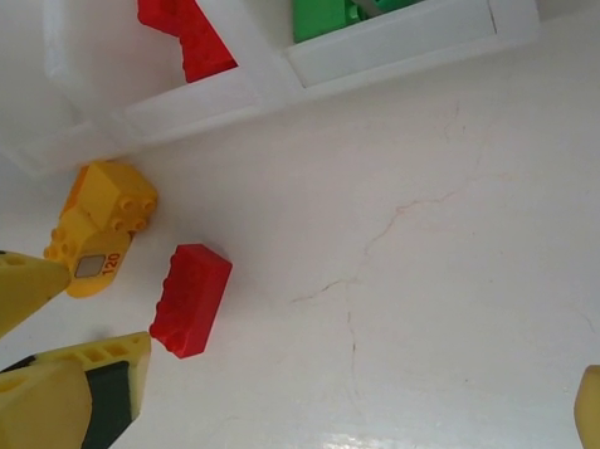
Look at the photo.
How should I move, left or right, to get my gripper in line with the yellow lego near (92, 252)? Left
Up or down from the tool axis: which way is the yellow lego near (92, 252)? Down
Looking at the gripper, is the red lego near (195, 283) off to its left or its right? Left
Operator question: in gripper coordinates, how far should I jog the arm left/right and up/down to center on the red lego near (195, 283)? Left by 8.1 centimetres and down by 9.8 centimetres
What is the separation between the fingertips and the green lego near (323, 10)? 18.6 centimetres
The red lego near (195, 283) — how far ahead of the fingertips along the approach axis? 17.3 centimetres
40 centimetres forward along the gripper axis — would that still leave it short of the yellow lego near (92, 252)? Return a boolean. False
